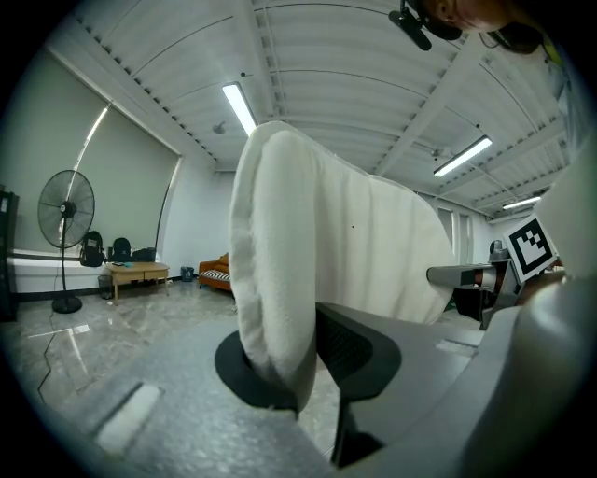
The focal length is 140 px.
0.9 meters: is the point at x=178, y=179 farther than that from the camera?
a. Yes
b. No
a.

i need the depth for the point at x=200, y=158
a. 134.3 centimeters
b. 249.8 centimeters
b.

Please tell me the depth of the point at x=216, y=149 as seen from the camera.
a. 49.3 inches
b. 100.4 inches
b.

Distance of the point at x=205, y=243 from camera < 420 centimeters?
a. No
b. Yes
b.

